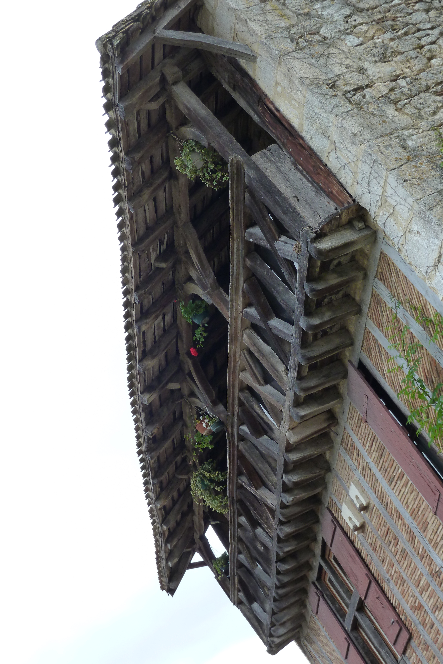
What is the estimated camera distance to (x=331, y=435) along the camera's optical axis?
5816 millimetres

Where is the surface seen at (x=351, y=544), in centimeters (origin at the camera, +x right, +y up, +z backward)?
(117, -190, -626)

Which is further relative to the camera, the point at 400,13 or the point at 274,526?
the point at 274,526

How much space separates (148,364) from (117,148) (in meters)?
2.38

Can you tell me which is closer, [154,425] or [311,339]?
[311,339]

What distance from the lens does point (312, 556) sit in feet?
24.4

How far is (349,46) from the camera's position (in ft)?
14.8

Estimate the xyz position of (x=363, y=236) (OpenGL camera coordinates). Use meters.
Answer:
(0.84, 0.57, -4.15)

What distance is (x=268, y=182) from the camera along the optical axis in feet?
15.3

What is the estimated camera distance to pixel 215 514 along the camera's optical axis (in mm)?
9953

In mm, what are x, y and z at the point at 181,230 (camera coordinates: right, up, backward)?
(-359, 912, -6277)

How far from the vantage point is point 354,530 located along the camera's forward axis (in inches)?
241

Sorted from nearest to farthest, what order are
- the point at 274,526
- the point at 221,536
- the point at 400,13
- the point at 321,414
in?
the point at 400,13
the point at 321,414
the point at 274,526
the point at 221,536

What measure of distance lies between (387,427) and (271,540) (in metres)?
3.19

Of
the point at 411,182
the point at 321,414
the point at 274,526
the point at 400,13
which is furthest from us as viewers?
the point at 274,526

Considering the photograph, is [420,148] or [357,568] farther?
[357,568]

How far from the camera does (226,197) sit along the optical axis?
665 centimetres

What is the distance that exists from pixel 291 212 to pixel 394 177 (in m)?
0.88

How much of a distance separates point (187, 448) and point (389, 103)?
17.9ft

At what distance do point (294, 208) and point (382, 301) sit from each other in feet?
2.68

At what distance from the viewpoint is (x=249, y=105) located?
4.97 meters

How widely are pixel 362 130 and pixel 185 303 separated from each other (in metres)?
3.19

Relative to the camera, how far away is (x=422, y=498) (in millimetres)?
4723
